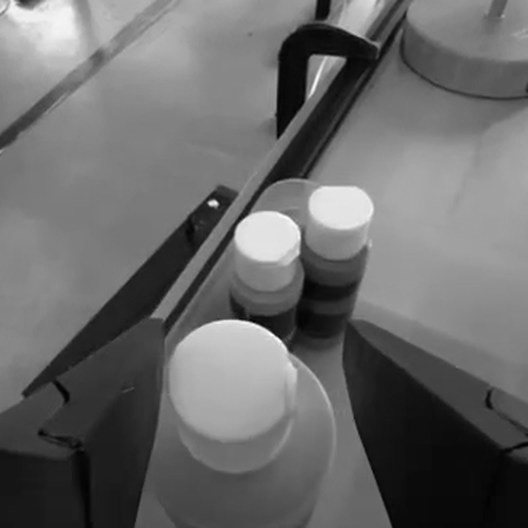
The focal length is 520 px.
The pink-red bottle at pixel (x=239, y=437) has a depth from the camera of 10.0 centimetres.
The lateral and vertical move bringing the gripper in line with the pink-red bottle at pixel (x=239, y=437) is 0.3 centimetres left and 1.3 centimetres down.
